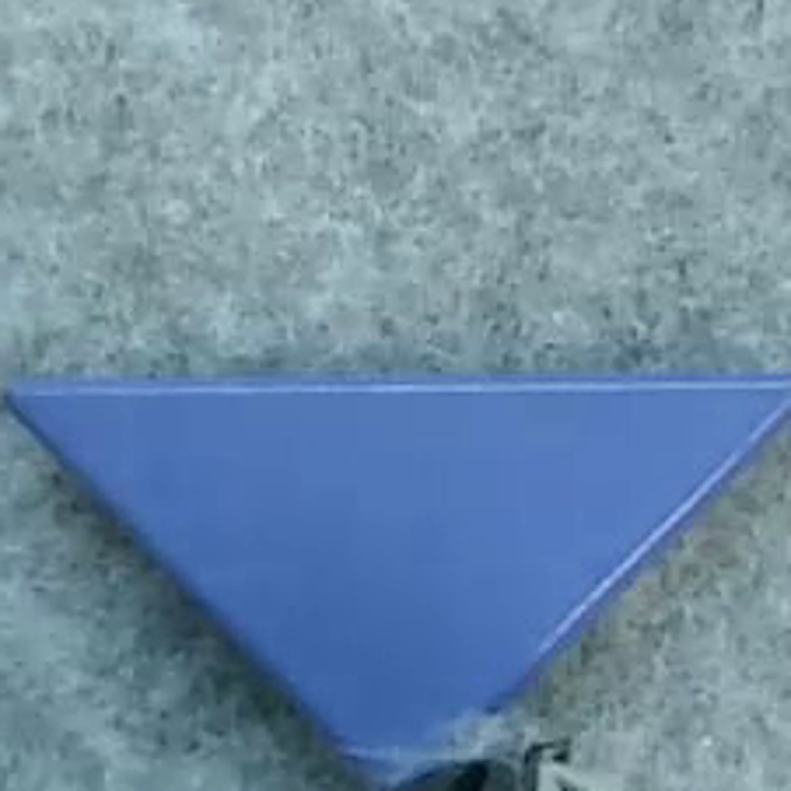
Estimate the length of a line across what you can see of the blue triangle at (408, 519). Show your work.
Real span ≈ 3.0 cm
Edges: (407, 379), (411, 768)
Span in the image = √((411 − 407)² + (768 − 379)²) = 389 px
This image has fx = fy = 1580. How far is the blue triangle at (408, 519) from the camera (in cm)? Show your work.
Distance = focal length × real span ÷ span in the image = 1580 × 3.0 ÷ 389 = 12.2 cm
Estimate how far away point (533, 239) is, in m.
0.13
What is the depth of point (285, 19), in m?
0.13
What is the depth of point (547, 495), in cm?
12.1
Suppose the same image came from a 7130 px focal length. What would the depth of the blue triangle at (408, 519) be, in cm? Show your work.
Distance = focal length × real span ÷ span in the image = 7130 × 3.0 ÷ 389 = 55.0 cm
